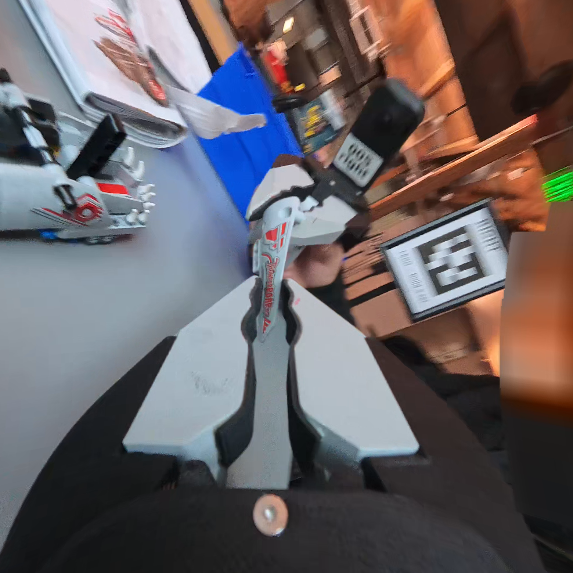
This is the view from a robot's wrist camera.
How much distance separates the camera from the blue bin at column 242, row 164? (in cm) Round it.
Roughly 40 cm
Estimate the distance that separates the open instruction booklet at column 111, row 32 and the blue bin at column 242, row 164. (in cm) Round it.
Roughly 18 cm
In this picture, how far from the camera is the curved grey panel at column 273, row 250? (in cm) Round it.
Roughly 16 cm
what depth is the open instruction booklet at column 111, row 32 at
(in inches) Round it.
Roughly 9 in
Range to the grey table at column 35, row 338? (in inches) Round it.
Roughly 4 in
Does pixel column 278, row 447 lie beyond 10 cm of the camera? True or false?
True
